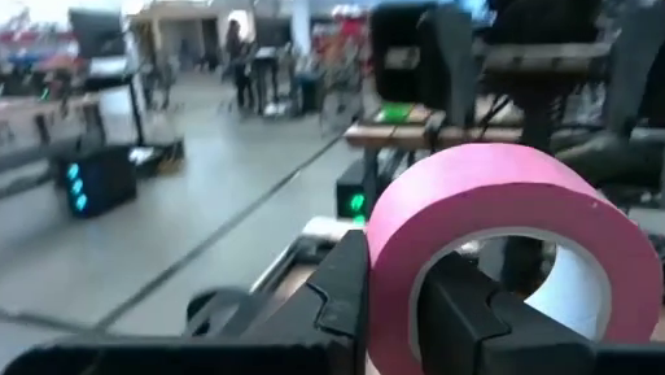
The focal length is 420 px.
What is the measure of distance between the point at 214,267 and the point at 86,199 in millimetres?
1419

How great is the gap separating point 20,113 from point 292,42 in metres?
3.341

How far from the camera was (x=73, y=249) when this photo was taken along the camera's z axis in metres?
2.786

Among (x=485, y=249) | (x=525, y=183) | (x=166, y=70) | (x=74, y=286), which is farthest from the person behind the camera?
(x=166, y=70)

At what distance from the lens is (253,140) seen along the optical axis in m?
5.163

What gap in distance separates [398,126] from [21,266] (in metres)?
2.439

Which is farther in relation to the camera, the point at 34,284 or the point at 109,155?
the point at 109,155

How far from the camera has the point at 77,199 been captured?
3223 millimetres

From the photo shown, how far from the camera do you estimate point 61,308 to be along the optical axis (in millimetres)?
2168

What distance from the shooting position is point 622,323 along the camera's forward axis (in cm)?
8.3

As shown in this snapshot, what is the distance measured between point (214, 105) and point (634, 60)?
592.6 cm

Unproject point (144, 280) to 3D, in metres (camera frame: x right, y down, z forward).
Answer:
(-1.048, 0.522, 2.383)

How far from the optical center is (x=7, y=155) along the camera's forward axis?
9.828 ft

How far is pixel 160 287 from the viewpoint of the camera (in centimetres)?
230.5

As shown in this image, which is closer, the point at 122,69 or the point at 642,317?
the point at 642,317

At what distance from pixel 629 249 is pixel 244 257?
2587mm

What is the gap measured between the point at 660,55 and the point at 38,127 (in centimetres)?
416.7

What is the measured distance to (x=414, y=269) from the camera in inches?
3.37

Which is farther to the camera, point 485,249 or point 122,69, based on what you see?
point 122,69

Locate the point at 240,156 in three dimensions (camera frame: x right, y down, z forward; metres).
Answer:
(-1.032, -0.350, 4.791)

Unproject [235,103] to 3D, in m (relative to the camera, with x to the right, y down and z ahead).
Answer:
(-1.316, -1.147, 5.775)

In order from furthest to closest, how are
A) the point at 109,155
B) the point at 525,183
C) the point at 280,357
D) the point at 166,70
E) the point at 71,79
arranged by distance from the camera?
1. the point at 166,70
2. the point at 71,79
3. the point at 109,155
4. the point at 525,183
5. the point at 280,357

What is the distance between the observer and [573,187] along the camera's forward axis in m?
0.074
